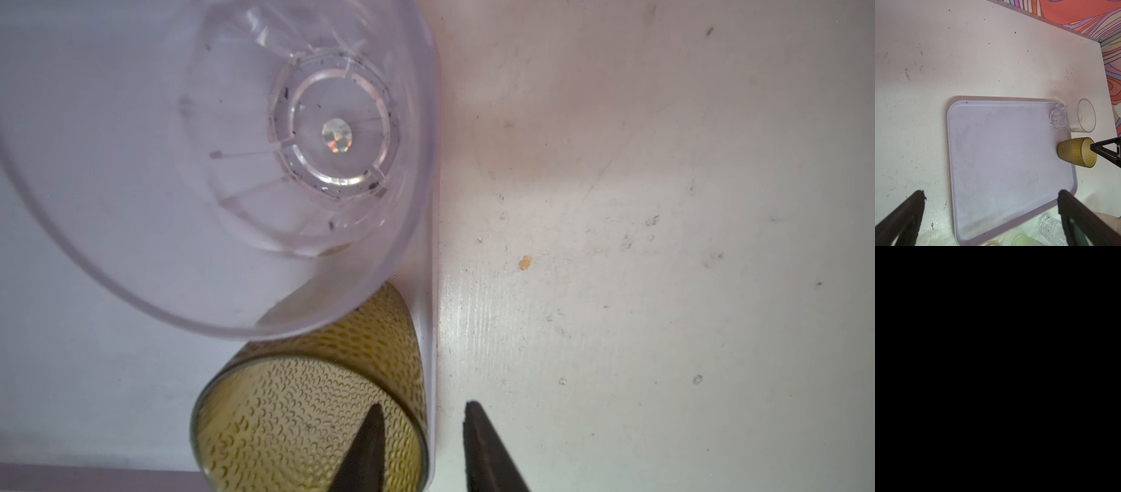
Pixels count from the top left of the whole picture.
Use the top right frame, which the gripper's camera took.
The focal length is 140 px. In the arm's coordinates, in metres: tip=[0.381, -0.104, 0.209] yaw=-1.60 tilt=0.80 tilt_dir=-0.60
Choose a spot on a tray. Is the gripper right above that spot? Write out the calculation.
Tray: pixel (1002, 159)
Spot straight below the gripper: (941, 167)
Offset right in the picture ≈ 0.135 m
Offset up in the picture ≈ 0.008 m
Picture right, in the arm's axes = (cos(yaw), sin(yaw)) = (cos(-1.60), sin(-1.60)) = (-0.029, -1.000)
Picture up, in the arm's axes = (-sin(yaw), cos(yaw)) = (1.000, -0.029)
Move = offset right * picture right + offset up * picture up = 0.135 * (-0.029, -1.000) + 0.008 * (1.000, -0.029) = (0.004, -0.135) m
New position = tip + move = (0.381, -0.104) + (0.004, -0.135) = (0.385, -0.239) m
Distance to move = sqrt(0.004^2 + (-0.135)^2) = 0.135 m
Lined up (within 0.02 m)? 0.135 >= 0.02, so no
